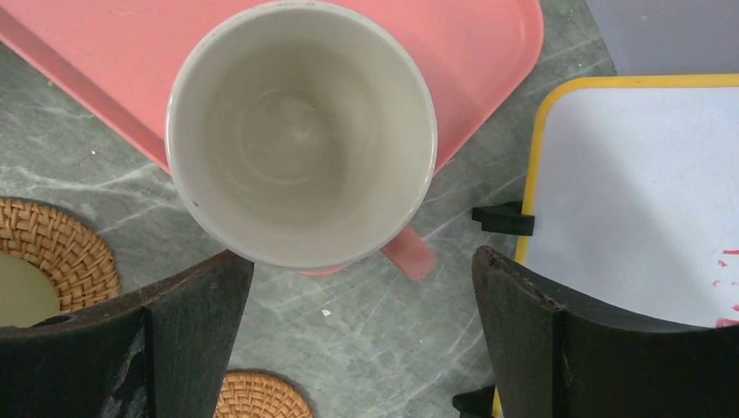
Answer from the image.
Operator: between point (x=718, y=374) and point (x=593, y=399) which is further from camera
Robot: Point (x=593, y=399) is deeper.
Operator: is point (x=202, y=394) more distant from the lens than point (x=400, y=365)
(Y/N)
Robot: N
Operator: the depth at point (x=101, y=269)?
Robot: Estimated at 193 mm.
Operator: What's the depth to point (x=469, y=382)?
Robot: 292 mm.
